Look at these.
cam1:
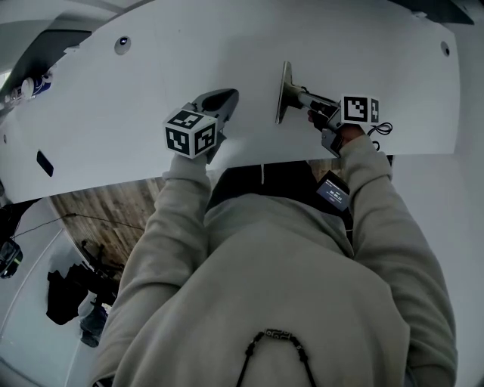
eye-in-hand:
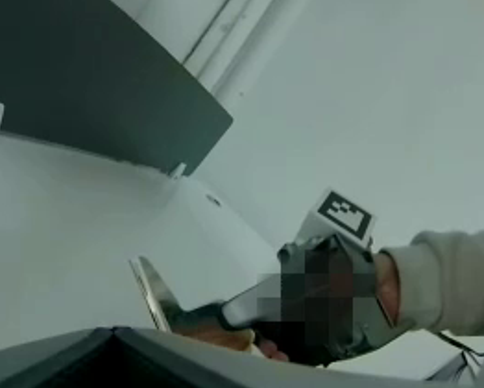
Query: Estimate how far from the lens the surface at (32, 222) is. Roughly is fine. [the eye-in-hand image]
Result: Its depth is about 24 cm.
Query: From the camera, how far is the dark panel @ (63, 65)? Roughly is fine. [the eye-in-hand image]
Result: 32 cm or so.
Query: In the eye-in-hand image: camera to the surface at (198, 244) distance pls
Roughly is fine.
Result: Somewhere near 58 cm.
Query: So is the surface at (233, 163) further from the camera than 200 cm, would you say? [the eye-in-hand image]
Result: No.
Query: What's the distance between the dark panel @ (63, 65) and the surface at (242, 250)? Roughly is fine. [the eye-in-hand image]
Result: Estimated: 61 cm.
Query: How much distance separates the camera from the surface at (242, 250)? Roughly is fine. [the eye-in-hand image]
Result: The surface at (242, 250) sits about 77 cm away.
